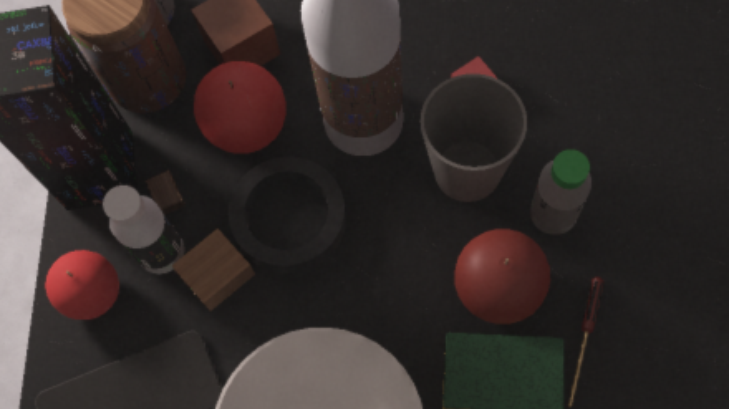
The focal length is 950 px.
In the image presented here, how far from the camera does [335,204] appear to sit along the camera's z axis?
0.865 m

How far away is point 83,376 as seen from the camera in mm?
836

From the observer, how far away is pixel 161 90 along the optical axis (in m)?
0.905

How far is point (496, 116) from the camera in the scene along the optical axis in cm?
85.1

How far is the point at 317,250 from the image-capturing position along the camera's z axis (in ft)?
2.789

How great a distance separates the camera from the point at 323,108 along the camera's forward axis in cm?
85.5

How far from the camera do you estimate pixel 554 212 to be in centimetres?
82.1
